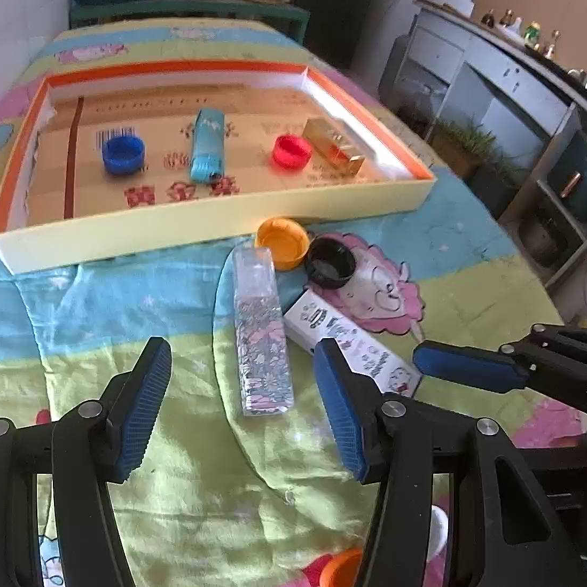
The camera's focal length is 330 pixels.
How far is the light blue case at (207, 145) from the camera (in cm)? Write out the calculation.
True span ≈ 2.3 cm
Edge pixels: (192, 145), (224, 147)
Span in pixels = √((224 − 192)² + (147 − 145)²) = 32 px
Depth = focal length × true span / span in pixels = 330 × 2.3 / 32 = 23.7 cm
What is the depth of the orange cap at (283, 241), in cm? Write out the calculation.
True span ≈ 3.2 cm
Edge pixels: (264, 220), (302, 261)
Span in pixels = √((302 − 264)² + (261 − 220)²) = 56 px
Depth = focal length × true span / span in pixels = 330 × 3.2 / 56 = 18.9 cm
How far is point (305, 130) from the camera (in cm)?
27.7
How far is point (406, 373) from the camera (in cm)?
14.3
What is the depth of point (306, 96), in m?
0.344
